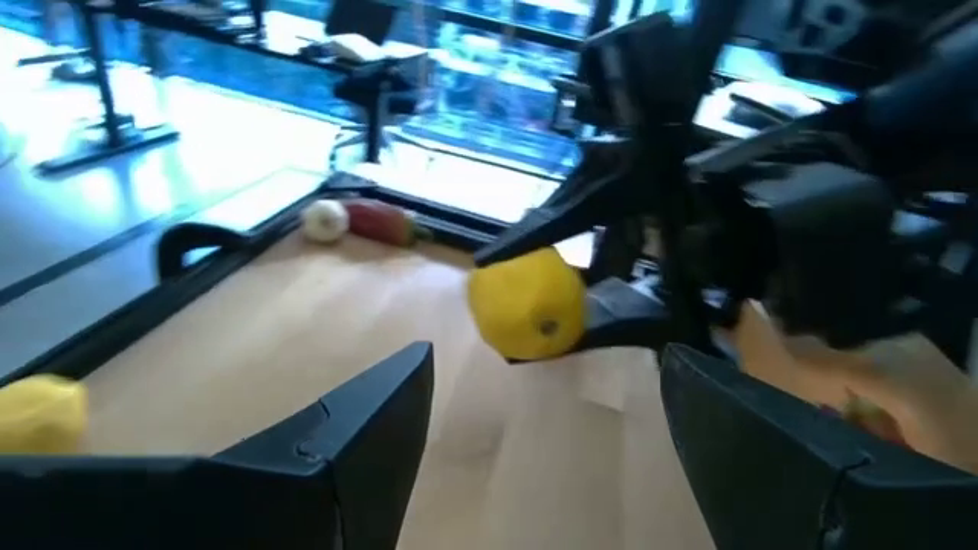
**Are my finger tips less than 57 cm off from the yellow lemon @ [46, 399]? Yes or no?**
Yes.

